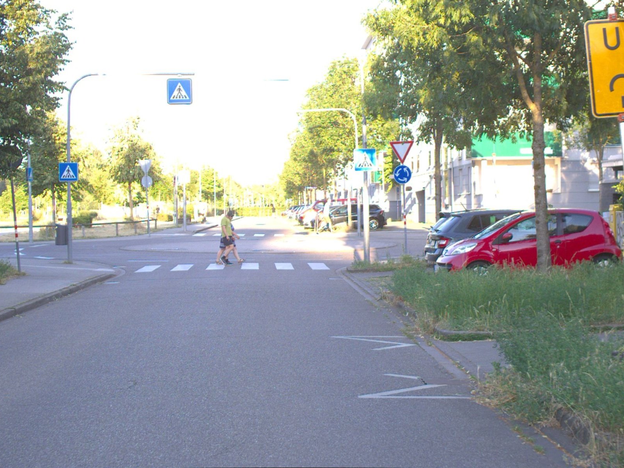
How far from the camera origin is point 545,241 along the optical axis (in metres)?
24.4

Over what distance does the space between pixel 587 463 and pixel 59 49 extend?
22.3 meters

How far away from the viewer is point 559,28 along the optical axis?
65.9 ft

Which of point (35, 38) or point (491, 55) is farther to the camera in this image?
point (35, 38)

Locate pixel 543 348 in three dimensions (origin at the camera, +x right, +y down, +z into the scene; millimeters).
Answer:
(1799, 888, 10419)

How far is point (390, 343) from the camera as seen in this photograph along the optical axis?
15.6 metres

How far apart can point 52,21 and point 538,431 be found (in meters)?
22.3

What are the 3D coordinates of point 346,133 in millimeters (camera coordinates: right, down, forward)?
(1802, -5163, 68813)

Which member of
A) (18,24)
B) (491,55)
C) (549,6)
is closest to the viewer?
(549,6)

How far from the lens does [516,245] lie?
2446cm

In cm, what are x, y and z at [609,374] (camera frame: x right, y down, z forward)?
(197, 92, 888)

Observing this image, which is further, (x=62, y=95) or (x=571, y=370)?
(x=62, y=95)

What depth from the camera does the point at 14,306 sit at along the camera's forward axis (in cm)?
2095

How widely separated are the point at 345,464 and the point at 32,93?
2240 cm

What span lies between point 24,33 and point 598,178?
40779 mm

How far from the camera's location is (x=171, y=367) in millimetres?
12990

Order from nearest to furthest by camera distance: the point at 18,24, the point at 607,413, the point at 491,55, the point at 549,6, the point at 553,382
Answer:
the point at 607,413
the point at 553,382
the point at 549,6
the point at 491,55
the point at 18,24

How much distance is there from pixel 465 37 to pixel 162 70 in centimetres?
2207

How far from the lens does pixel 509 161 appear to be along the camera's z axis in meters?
58.9

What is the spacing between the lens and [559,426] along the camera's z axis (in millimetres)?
9311

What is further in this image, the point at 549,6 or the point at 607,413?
the point at 549,6

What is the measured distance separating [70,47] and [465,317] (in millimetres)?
15511

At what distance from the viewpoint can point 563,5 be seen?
74.9 ft
